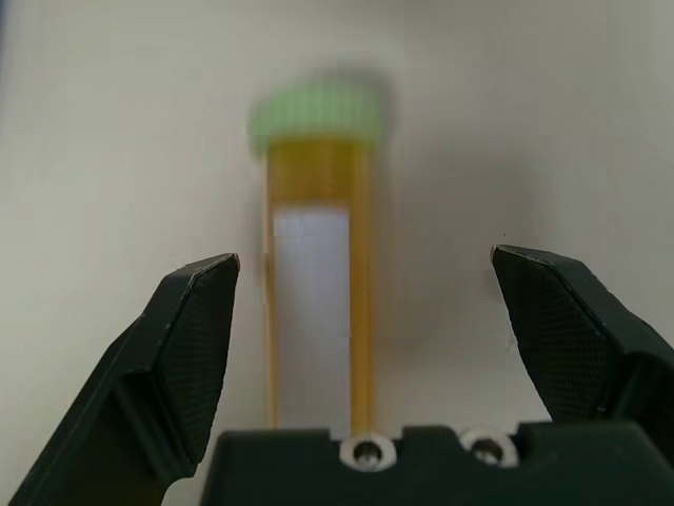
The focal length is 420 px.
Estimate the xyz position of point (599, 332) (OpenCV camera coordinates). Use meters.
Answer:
(0.041, 0.012, 0.064)

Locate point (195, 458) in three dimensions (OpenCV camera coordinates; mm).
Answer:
(-23, 35, 70)

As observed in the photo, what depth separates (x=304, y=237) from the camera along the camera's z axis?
0.096m

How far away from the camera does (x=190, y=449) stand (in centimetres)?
6.8

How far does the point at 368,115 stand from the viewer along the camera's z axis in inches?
4.05

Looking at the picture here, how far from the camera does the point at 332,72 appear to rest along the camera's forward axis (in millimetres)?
116

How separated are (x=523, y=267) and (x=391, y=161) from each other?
0.153ft

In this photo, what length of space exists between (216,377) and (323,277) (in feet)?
0.103

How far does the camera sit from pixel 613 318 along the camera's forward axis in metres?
0.065

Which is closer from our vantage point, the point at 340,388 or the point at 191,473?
the point at 191,473

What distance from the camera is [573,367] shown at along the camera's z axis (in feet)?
0.230

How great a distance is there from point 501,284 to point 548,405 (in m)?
0.028

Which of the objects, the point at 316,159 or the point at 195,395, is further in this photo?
the point at 316,159

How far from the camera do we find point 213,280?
0.084 m

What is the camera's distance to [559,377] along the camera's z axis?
7.4 cm

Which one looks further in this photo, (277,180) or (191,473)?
(277,180)

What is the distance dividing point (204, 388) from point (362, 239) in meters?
0.047

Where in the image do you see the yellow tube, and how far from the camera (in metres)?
[313,284], 0.096 metres
